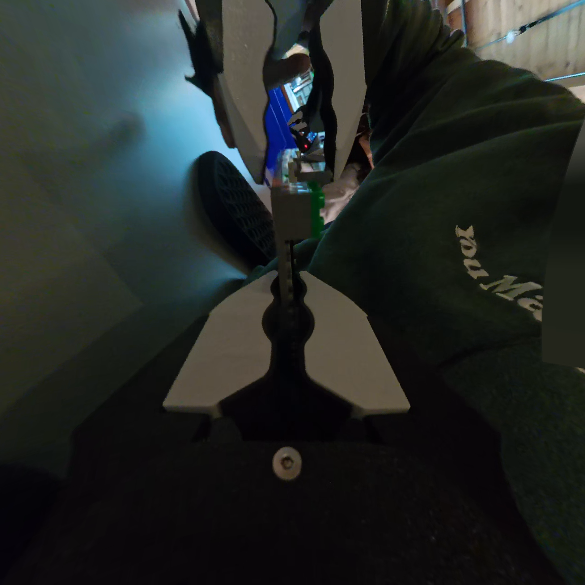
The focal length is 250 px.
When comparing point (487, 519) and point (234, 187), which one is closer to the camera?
point (487, 519)

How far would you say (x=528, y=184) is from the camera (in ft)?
0.531

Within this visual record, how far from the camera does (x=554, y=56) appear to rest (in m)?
2.693

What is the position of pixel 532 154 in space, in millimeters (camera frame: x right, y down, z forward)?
(164, -95, 172)

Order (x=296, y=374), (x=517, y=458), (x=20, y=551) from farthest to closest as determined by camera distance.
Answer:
(x=296, y=374), (x=517, y=458), (x=20, y=551)

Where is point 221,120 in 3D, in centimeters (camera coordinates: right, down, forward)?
(-4.5, -10.9, 15.7)

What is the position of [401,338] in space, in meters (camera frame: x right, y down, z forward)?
(0.037, 0.016, 0.085)

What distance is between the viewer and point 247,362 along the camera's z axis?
0.246 ft

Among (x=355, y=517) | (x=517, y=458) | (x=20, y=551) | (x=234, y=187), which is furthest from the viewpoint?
(x=234, y=187)

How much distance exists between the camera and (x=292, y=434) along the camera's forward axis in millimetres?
146

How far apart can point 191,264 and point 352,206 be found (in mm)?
155

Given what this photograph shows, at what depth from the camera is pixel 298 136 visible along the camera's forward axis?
3.676ft

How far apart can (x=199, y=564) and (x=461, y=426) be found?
6.0 cm

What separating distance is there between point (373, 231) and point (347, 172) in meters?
0.967

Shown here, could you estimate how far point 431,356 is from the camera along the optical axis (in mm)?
126

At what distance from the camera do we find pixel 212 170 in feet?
0.864

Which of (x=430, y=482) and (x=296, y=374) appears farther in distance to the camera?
(x=296, y=374)

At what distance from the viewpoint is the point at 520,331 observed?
11.5 cm

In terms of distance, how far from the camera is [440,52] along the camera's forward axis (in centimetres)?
28.3

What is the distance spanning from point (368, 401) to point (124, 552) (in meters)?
0.054

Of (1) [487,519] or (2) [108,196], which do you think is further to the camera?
(2) [108,196]

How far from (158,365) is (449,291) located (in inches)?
5.75
